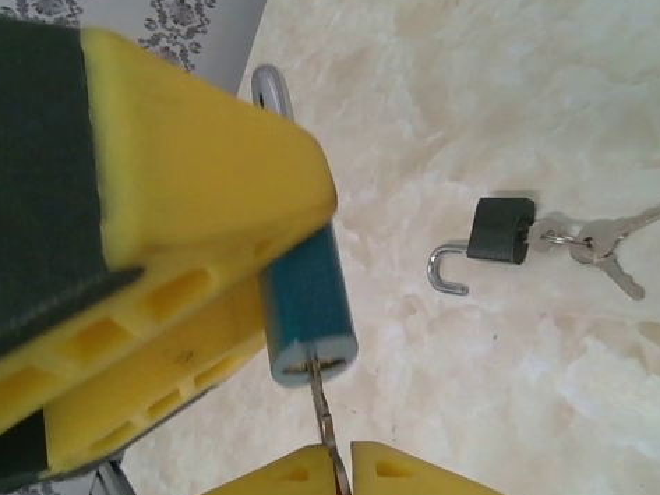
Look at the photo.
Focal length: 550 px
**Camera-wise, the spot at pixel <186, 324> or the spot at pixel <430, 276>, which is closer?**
The spot at pixel <186, 324>.

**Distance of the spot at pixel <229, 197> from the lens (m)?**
0.072 metres.

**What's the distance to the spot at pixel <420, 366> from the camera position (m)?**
0.297 metres.

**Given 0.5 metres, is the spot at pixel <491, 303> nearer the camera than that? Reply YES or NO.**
YES.

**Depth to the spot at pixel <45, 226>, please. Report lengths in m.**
0.061 metres.

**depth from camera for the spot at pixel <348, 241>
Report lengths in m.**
0.383 metres.

